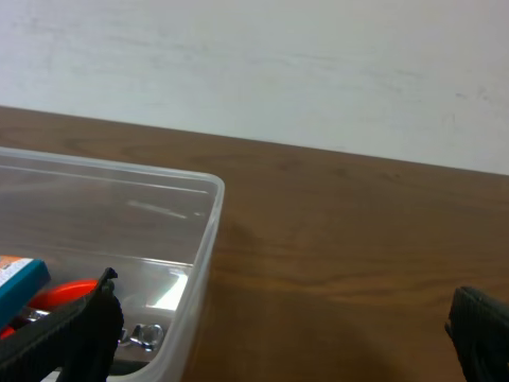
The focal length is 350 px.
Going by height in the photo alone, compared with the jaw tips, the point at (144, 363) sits lower.
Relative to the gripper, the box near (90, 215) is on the left.
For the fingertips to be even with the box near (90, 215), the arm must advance 8 in.
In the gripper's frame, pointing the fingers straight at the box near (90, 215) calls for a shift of 7 in to the left and 3 in down.
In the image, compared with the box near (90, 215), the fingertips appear lower.
